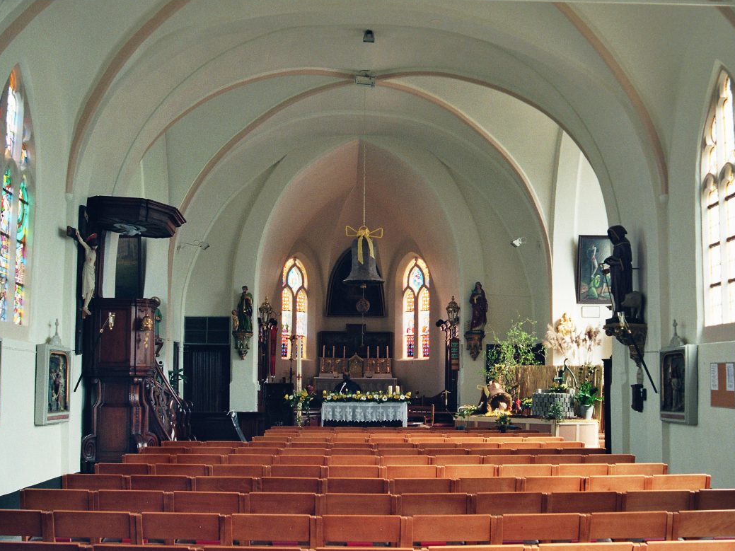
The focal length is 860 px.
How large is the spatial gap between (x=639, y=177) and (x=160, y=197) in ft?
35.2

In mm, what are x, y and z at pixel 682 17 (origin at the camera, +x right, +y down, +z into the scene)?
(4056, -3327, 11230)

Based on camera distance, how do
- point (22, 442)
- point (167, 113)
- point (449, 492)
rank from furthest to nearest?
point (167, 113) → point (22, 442) → point (449, 492)

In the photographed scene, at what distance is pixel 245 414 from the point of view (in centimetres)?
1984

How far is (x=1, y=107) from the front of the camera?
10757mm

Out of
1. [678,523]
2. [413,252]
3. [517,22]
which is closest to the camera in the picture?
[678,523]

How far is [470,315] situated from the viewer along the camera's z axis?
2439 centimetres

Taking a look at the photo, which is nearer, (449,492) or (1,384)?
(449,492)

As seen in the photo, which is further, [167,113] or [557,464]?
[167,113]

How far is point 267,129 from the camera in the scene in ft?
68.4

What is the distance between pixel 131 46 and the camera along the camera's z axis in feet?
40.3

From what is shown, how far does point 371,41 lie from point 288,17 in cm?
258

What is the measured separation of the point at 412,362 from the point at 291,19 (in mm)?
17631

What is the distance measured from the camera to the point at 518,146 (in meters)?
20.2

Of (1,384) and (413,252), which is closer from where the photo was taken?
(1,384)

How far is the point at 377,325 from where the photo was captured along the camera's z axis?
30.8 metres

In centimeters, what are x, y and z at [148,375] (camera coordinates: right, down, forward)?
(-336, 153, 1319)

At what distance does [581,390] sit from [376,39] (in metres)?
7.56

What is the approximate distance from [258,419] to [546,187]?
8772 mm

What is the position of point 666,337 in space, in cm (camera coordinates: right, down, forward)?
(432, 90, 1255)

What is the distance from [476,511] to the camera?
243 inches

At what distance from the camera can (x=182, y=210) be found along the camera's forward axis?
19.9 m

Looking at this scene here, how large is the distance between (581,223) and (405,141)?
18.6 ft
